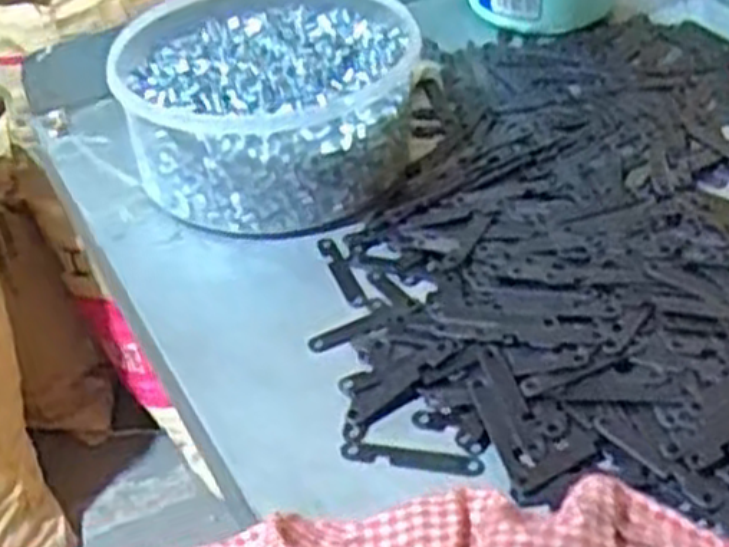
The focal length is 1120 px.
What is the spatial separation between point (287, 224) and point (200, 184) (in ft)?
0.150

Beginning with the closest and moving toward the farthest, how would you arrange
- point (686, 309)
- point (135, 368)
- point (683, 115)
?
point (686, 309) < point (683, 115) < point (135, 368)

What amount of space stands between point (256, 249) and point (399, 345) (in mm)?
101

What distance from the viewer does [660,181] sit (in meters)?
0.534

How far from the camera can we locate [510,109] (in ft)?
1.963

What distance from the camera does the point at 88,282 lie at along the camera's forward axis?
146.8 cm

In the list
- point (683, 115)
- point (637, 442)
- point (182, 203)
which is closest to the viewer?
point (637, 442)

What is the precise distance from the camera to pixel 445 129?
600 millimetres

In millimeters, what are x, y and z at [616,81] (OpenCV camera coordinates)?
(138, -106, 623)

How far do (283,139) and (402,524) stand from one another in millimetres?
229

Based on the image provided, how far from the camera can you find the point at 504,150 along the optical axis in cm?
56.7

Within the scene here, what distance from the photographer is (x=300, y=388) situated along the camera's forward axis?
0.450 metres

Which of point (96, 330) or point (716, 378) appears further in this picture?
point (96, 330)

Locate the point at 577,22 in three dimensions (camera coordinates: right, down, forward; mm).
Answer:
(126, -149, 672)

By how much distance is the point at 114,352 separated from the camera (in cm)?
151.7

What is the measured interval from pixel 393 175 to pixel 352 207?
29 mm

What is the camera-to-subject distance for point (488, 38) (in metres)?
0.677

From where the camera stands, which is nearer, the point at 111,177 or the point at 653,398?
the point at 653,398

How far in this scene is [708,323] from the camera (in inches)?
17.54

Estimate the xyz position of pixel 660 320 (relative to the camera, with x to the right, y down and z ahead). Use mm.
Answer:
(116, 19, 450)

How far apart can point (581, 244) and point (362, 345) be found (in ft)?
0.351

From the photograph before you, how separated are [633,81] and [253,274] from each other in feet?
0.817

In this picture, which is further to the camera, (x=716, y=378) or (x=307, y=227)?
(x=307, y=227)
